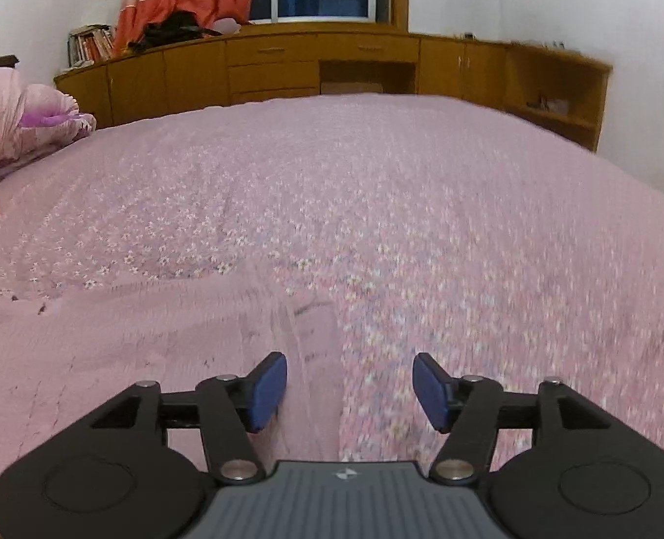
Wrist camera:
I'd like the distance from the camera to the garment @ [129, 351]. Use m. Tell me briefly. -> Measured from the camera, the garment @ [129, 351] is 0.228 metres away.
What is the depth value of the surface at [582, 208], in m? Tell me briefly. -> The z-distance from the camera to the surface at [582, 208] is 0.423 metres.
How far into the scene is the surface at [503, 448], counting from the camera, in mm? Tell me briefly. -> In this image, the depth of the surface at [503, 448] is roughly 151 millimetres.
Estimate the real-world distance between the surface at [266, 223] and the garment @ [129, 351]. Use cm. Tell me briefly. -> The vector from the surface at [266, 223] to the garment @ [129, 351] has a length of 21.2 centimetres.
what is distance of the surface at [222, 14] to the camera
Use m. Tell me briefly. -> The distance from the camera to the surface at [222, 14] is 1.999 metres.
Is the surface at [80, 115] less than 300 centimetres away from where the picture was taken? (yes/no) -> yes
